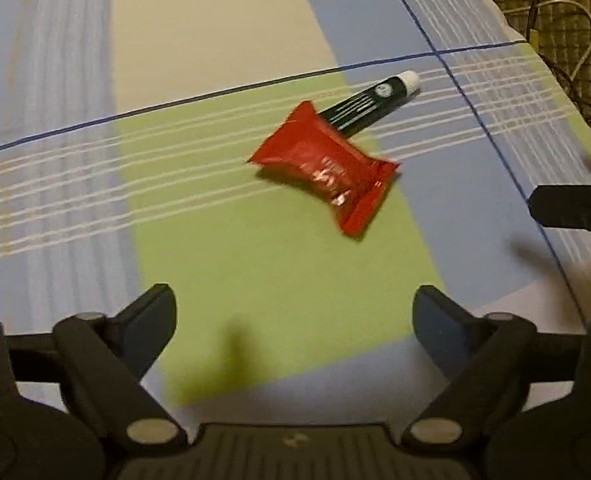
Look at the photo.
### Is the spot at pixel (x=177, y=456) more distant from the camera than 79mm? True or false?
False.

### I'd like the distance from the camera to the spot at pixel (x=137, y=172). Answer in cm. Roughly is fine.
26cm.

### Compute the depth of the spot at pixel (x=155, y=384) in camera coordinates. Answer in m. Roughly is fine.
0.22m.

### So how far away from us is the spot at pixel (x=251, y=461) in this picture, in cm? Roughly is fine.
6cm.

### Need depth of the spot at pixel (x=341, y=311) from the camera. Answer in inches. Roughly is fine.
10in.

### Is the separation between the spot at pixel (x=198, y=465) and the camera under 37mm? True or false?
False.

